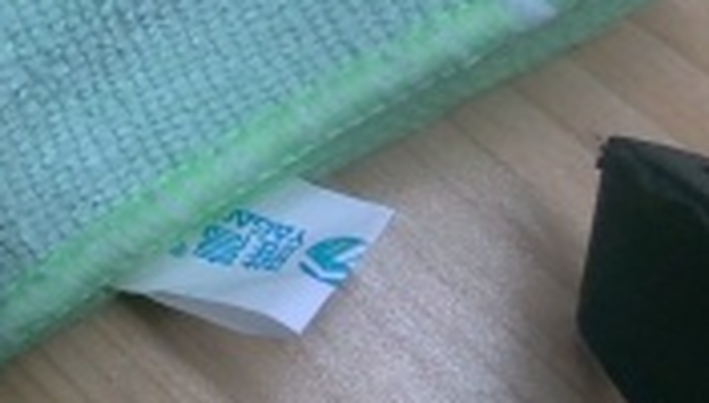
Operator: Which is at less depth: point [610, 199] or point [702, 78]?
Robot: Point [610, 199]
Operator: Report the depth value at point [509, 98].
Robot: 11.9 centimeters
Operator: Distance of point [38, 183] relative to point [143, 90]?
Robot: 1.4 centimeters
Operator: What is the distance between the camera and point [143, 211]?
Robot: 8.5 centimeters
